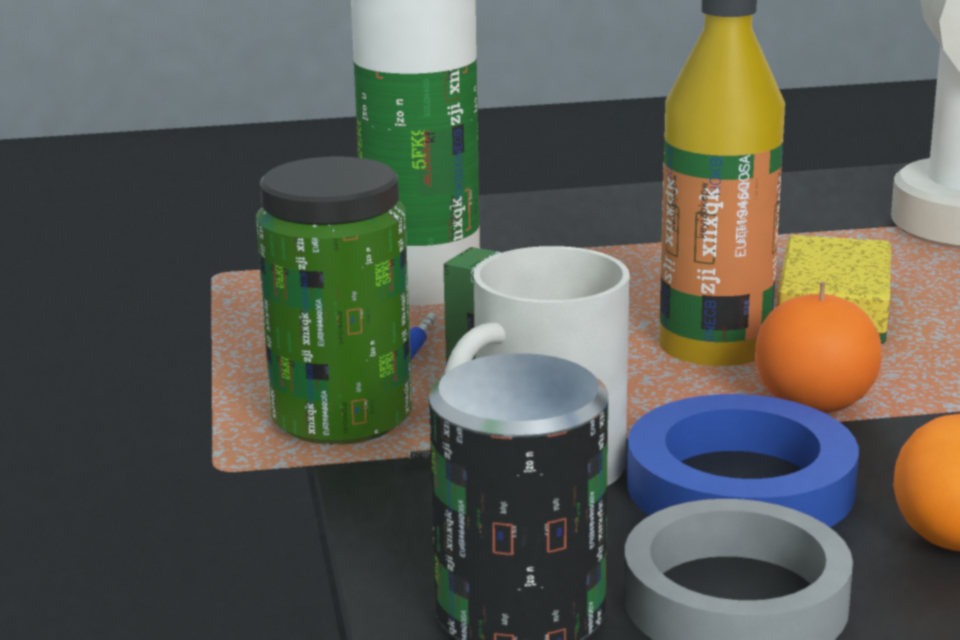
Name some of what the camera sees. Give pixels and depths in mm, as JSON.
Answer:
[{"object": "can", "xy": [519, 498], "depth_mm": 672}]

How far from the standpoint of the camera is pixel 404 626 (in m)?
0.728

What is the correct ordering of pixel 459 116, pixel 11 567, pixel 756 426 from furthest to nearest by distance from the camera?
1. pixel 11 567
2. pixel 459 116
3. pixel 756 426

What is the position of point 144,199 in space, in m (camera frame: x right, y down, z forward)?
(-0.764, -0.274, 3.833)

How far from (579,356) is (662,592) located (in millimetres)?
141

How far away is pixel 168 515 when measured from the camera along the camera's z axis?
2481mm

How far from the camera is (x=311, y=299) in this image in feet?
2.790

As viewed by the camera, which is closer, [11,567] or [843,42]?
[11,567]

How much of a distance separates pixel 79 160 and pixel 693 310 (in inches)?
132.40

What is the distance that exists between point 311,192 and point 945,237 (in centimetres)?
50.0

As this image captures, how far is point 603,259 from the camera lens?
84.7cm

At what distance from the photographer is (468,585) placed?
69.6 centimetres

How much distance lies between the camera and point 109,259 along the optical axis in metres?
3.477

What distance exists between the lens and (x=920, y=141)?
4.151 m

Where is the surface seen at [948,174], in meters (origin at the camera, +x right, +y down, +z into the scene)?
(0.320, -0.100, 1.151)

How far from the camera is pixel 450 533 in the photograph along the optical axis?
0.694 metres

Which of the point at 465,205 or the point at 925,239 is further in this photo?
the point at 925,239

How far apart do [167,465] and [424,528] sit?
6.179 feet
